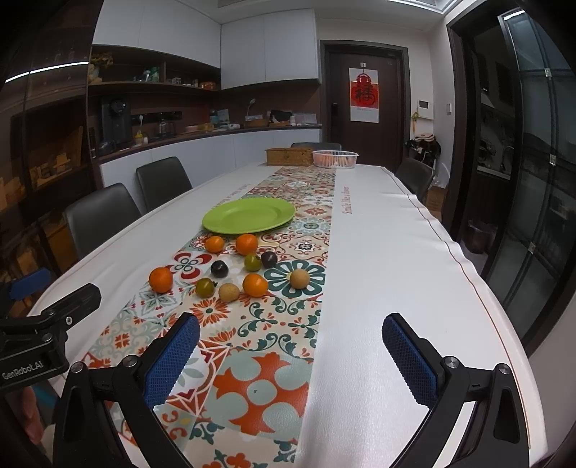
The depth gap between the white tablecloth at (396, 259) and the farther spot at (408, 94) is 134.1 cm.
The estimated distance from the spot at (257, 97) to the white tablecloth at (396, 259) is 245.7 cm.
Relative to the camera, the empty green plate at (248, 215) sits at a depth of 53.6 cm.
